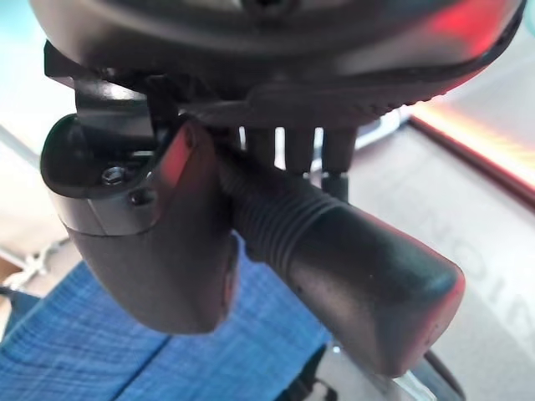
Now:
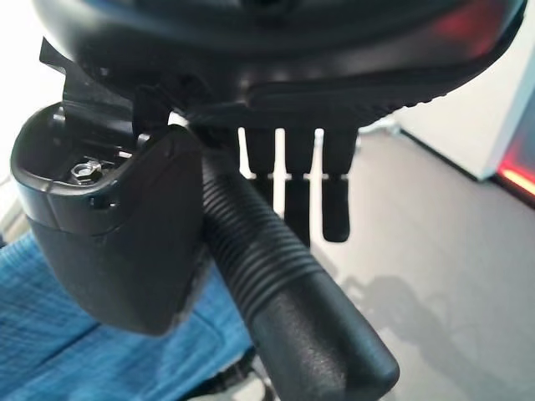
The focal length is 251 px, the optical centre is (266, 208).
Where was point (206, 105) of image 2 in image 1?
on the gripper
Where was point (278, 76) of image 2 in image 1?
on the gripper
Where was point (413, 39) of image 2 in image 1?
on the gripper
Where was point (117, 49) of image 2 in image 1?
on the gripper
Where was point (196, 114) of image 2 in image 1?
on the gripper
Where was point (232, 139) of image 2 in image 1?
on the gripper
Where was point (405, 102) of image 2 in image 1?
on the gripper
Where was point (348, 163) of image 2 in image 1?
on the gripper
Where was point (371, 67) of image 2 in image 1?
on the gripper
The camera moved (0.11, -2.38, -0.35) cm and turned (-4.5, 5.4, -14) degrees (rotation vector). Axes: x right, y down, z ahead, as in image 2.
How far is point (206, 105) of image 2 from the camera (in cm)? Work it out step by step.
In image 1: it moves with the camera, so can't triangulate
Estimated depth ≈ 6.2 cm
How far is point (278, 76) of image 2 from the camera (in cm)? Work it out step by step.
In image 1: it moves with the camera, so can't triangulate
Estimated depth ≈ 5.3 cm
